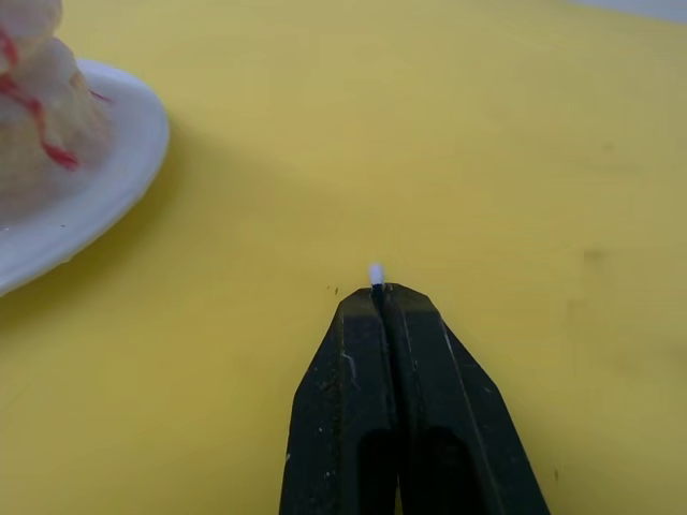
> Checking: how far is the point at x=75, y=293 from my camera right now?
Depth: 10.9 centimetres.
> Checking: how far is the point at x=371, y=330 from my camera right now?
Depth: 7.3 centimetres.
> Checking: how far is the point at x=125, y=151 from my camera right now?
Depth: 11.6 centimetres.
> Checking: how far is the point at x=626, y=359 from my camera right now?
Depth: 10.2 centimetres.
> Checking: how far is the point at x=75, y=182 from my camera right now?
Depth: 10.6 centimetres.
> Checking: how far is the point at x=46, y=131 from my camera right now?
Depth: 10.0 centimetres.
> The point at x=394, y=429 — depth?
Roughly 5.9 centimetres.
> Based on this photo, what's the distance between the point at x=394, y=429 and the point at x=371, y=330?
Approximately 1.8 centimetres.
